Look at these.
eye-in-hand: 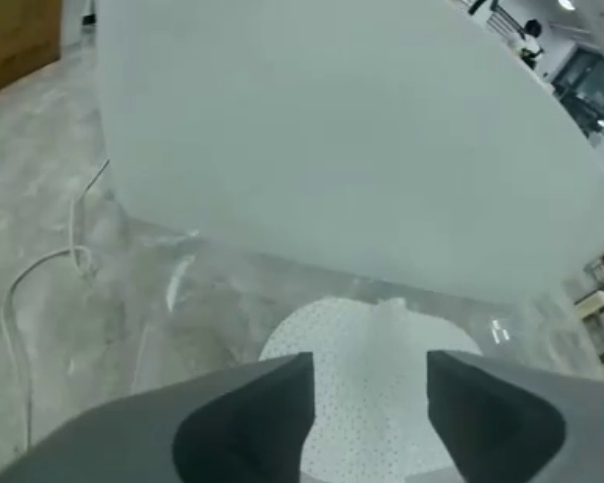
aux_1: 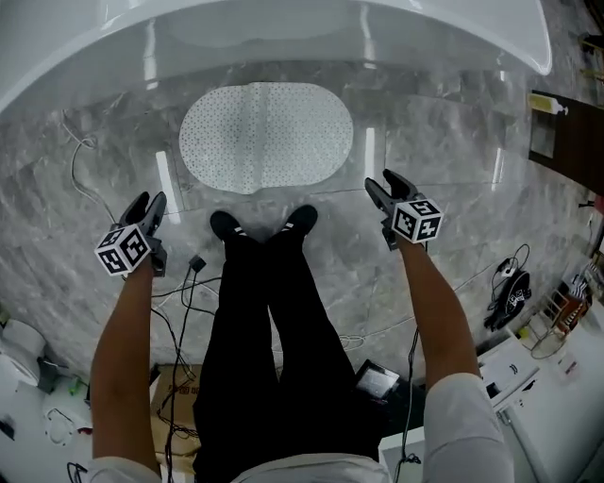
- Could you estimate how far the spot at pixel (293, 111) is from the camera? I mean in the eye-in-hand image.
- 38.3 centimeters
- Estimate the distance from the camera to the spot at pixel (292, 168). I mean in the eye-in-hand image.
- 46.4 centimeters
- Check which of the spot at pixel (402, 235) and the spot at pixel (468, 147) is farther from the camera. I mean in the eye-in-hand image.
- The spot at pixel (402, 235)
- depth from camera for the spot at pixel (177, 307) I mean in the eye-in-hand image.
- 48.0 centimeters
